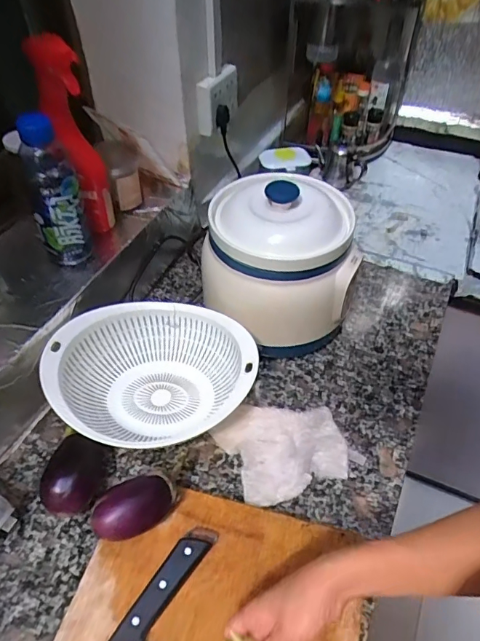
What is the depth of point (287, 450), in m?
0.59
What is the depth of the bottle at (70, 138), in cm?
64.7
